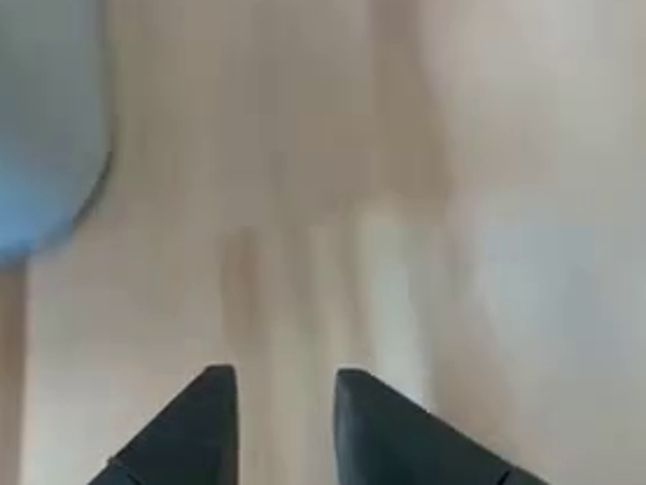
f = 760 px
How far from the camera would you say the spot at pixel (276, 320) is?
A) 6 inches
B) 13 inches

A) 6 inches

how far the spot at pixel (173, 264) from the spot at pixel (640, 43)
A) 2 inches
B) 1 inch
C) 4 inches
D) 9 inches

C) 4 inches

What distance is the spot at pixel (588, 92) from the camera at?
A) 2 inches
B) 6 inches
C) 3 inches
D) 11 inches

B) 6 inches

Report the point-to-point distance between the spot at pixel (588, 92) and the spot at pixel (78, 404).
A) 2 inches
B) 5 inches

B) 5 inches

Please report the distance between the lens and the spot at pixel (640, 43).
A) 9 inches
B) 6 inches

B) 6 inches

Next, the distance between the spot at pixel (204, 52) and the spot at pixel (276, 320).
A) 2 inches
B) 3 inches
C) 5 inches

B) 3 inches

